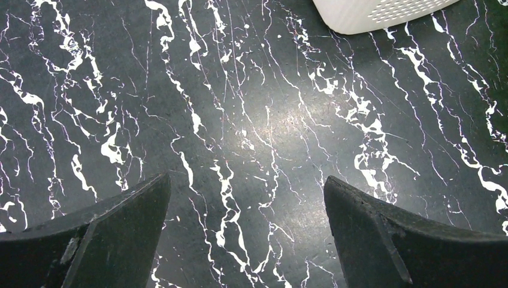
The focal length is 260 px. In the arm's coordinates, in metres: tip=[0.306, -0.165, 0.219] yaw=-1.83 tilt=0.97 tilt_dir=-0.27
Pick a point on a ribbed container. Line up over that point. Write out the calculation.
Ribbed container: at (351, 16)
Going straight down, the gripper lands at: (247, 174)
Error right in the picture ≈ 0.129 m
Error up in the picture ≈ 0.192 m
Picture right, in the arm's axes = (cos(yaw), sin(yaw)) = (cos(-1.83), sin(-1.83)) = (-0.256, -0.967)
Picture up, in the arm's axes = (-sin(yaw), cos(yaw)) = (0.967, -0.256)
Move = error right * picture right + error up * picture up = 0.129 * (-0.256, -0.967) + 0.192 * (0.967, -0.256) = (0.153, -0.174) m
New position = tip + move = (0.306, -0.165) + (0.153, -0.174) = (0.459, -0.339) m
Distance to move = sqrt(0.153^2 + (-0.174)^2) = 0.232 m
Lined up already (within 0.02 m)? 0.232 >= 0.02, so no
